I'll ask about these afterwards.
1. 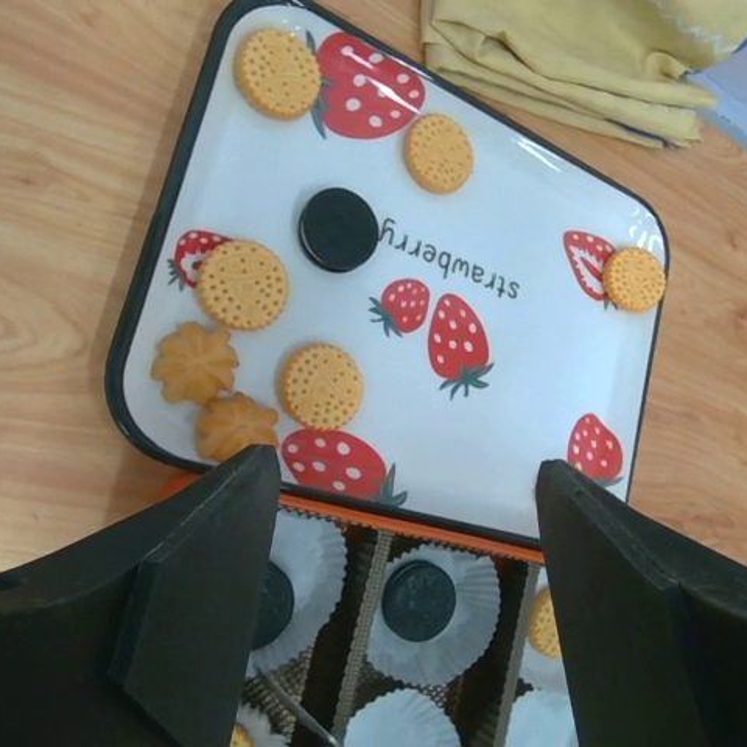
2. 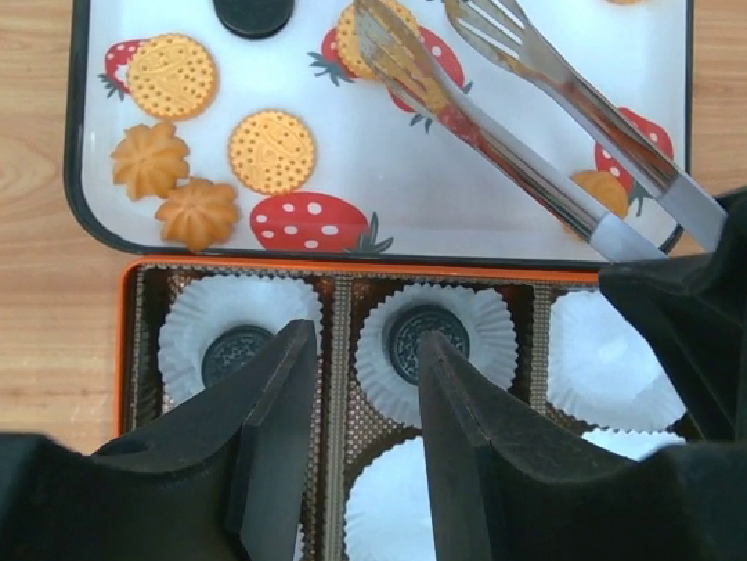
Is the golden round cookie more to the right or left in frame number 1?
Left
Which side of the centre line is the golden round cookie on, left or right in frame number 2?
Left
